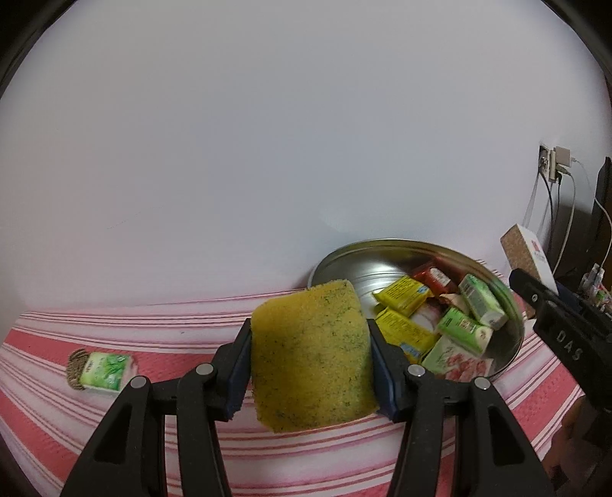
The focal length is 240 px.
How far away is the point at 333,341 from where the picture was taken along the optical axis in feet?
0.309

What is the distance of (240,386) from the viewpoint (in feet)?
0.275

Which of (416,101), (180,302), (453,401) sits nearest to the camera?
(453,401)

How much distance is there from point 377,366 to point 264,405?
0.171 ft

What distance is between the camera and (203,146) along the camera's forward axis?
0.776ft

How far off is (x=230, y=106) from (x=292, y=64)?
0.288 feet

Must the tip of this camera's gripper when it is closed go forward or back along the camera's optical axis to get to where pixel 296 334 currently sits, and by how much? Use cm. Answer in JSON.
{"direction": "back", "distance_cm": 3.4}

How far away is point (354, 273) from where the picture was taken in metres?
0.340

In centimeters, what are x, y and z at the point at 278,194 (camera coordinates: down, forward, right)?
(-8.7, 28.9, -3.3)

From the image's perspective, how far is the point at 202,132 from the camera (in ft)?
0.742

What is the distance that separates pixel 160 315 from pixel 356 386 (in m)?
0.343

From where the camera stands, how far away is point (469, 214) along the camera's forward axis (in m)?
0.365

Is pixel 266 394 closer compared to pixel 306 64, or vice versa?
pixel 266 394

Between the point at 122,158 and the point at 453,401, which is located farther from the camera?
the point at 122,158

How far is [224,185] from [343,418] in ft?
0.898

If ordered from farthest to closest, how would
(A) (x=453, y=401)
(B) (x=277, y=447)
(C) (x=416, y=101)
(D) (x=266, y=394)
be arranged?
(C) (x=416, y=101) > (B) (x=277, y=447) > (D) (x=266, y=394) > (A) (x=453, y=401)

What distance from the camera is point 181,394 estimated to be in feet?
0.205

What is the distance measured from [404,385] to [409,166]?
31.2 centimetres

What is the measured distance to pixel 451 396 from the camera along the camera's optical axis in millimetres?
63

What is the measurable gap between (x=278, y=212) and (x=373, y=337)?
0.771ft

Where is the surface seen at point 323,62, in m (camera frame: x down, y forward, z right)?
(-0.237, 0.199, 0.022)

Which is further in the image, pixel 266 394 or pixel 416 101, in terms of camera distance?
pixel 416 101

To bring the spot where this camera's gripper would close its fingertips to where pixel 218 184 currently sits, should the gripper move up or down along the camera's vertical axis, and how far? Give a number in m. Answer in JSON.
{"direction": "up", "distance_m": 0.133}

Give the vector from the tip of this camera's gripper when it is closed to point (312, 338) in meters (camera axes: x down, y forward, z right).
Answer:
(-0.003, -0.035, 0.004)

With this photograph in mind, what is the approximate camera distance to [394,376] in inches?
2.92

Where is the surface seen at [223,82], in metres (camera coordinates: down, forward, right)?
(-0.206, 0.194, -0.092)

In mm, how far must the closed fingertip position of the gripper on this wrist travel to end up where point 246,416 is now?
153
